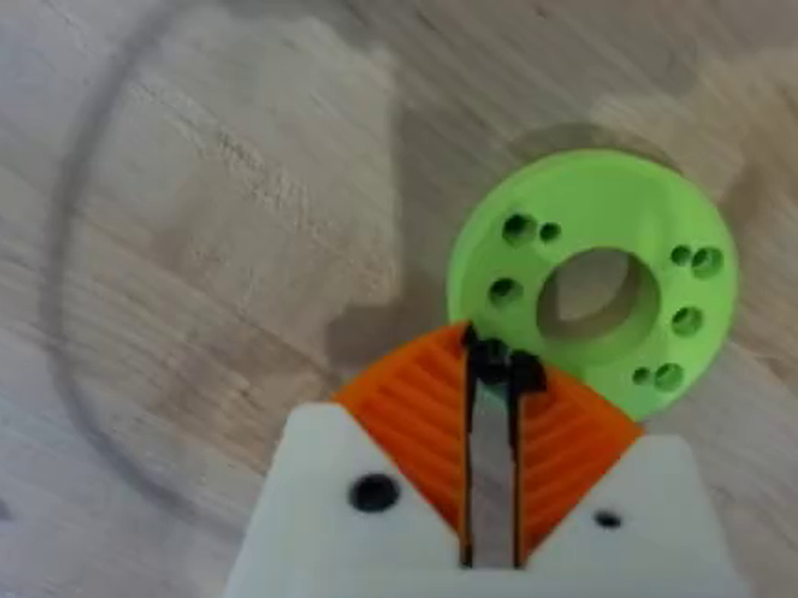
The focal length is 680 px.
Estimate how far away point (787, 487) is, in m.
0.259
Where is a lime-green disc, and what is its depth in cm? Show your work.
Pixel: (593, 200)
Opposite edges: (483, 202), (726, 333)
Apparent size = sqrt((726 - 483)^2 + (333 - 202)^2) = 276 px
True size: about 8.4 cm
Distance from the camera = focal length * true size / apparent size = 680 * 8.4 / 276 = 20.7 cm
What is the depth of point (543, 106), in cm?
19.6
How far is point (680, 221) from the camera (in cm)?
19.3
